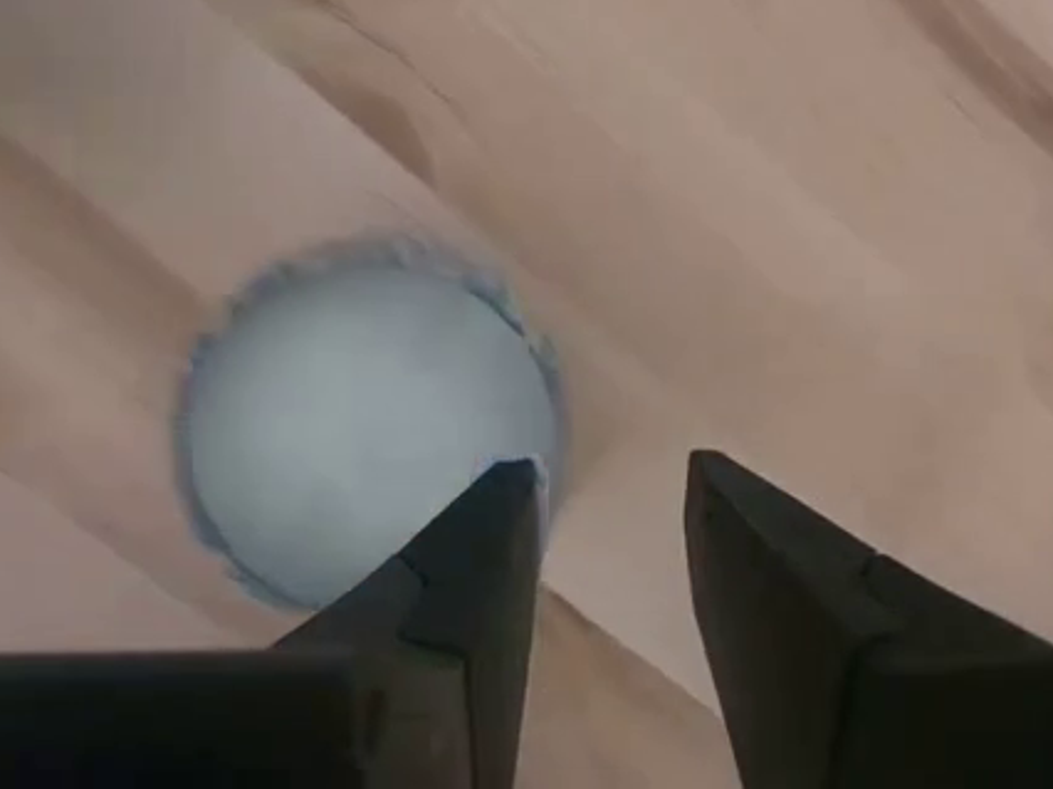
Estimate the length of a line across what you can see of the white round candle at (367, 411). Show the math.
Real span ≈ 7.6 cm
Edges: (177, 477), (551, 349)
Span in the image = √((551 − 177)² + (477 − 349)²) = 395 px
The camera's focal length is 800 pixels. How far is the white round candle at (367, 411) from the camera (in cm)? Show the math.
Depth = focal length × real span / span in the image = 800 × 7.6 / 395 = 15.4 cm
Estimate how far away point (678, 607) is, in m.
0.16
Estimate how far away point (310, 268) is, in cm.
15.0
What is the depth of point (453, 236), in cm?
15.1
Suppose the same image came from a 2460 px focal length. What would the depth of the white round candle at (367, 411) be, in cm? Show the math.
Depth = focal length × real span / span in the image = 2460 × 7.6 / 395 = 47.3 cm
